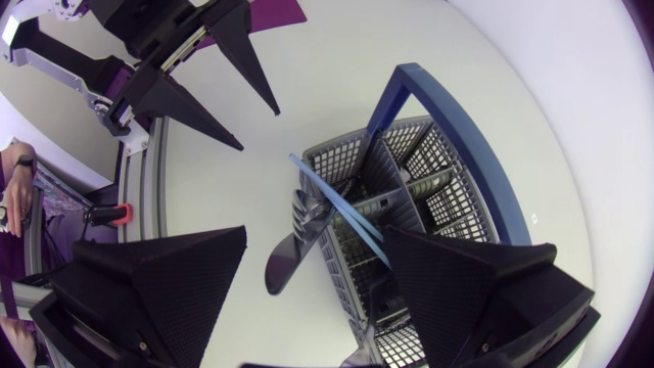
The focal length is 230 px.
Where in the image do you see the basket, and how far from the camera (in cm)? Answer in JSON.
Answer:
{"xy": [439, 184], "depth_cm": 21.6}

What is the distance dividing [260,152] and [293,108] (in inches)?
3.68

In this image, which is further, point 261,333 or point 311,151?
point 261,333

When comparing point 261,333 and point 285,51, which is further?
point 285,51

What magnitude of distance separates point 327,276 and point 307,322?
0.221 feet

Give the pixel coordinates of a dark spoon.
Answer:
(291,255)

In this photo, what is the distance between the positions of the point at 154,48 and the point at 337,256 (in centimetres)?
20.2

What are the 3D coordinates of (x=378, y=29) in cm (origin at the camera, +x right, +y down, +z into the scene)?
(14.6, -34.4, 46.8)

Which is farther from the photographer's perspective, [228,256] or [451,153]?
[451,153]

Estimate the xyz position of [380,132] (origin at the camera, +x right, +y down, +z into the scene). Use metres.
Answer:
(0.058, -0.037, 0.206)

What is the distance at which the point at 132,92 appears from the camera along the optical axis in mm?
111

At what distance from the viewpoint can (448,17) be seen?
52.6 cm

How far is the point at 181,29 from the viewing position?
0.359 ft

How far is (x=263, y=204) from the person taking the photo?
30.8 cm

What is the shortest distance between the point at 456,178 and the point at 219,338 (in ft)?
1.161

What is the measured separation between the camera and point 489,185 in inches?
3.39

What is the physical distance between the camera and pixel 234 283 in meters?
0.266

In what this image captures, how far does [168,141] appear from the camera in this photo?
0.350m

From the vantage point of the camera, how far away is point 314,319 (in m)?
0.249
